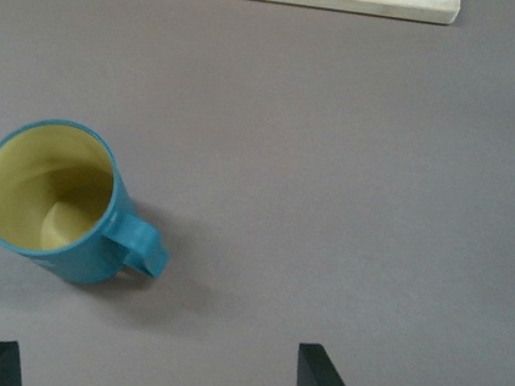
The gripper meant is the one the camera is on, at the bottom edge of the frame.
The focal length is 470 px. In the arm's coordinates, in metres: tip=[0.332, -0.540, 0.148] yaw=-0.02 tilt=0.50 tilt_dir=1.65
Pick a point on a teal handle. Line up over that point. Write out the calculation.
Teal handle: at (129, 230)
Where the gripper would land: (188, 383)
Gap right in the image ≈ -0.027 m
Gap up in the image ≈ 0.078 m
Image right, in the arm's axes = (cos(yaw), sin(yaw)) = (cos(-0.02), sin(-0.02)) = (1.000, -0.020)
Image up, in the arm's axes = (-sin(yaw), cos(yaw)) = (0.020, 1.000)
Move = gap right · image right + gap up · image up = -0.027 · (1.000, -0.020) + 0.078 · (0.020, 1.000) = (-0.025, 0.079) m
New position = tip + move = (0.332, -0.540) + (-0.025, 0.079) = (0.307, -0.461) m
Length of the move = √((-0.025)² + 0.079²) = 0.083 m
Lined up to begin with (within 0.02 m)? 0.083 ≥ 0.02, so no
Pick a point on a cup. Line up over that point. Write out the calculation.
Cup: at (54, 202)
Where the gripper would land: (188, 383)
Gap right in the image ≈ -0.096 m
Gap up in the image ≈ 0.124 m
Image right, in the arm's axes = (cos(yaw), sin(yaw)) = (cos(-0.02), sin(-0.02)) = (1.000, -0.020)
Image up, in the arm's axes = (-sin(yaw), cos(yaw)) = (0.020, 1.000)
Move = gap right · image right + gap up · image up = -0.096 · (1.000, -0.020) + 0.124 · (0.020, 1.000) = (-0.094, 0.126) m
New position = tip + move = (0.332, -0.540) + (-0.094, 0.126) = (0.238, -0.414) m
Length of the move = √((-0.094)² + 0.126²) = 0.157 m
Lined up to begin with (within 0.02 m)? 0.157 ≥ 0.02, so no
